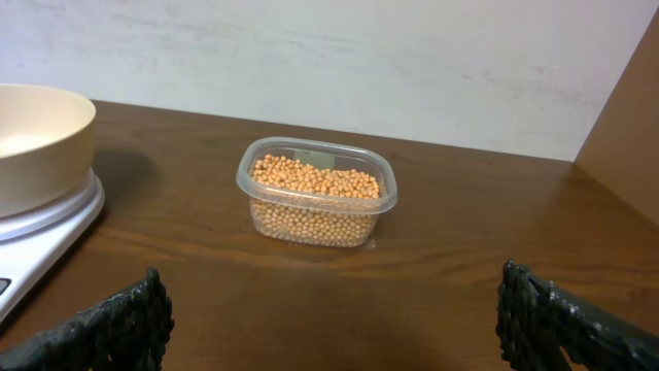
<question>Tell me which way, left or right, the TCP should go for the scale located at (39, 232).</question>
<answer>left</answer>
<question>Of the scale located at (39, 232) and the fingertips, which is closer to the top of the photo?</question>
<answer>the scale located at (39, 232)</answer>
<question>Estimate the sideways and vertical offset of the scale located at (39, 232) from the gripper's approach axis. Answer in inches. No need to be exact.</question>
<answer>left by 10 inches, down by 3 inches</answer>
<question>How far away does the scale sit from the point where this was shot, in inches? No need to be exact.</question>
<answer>11 inches</answer>
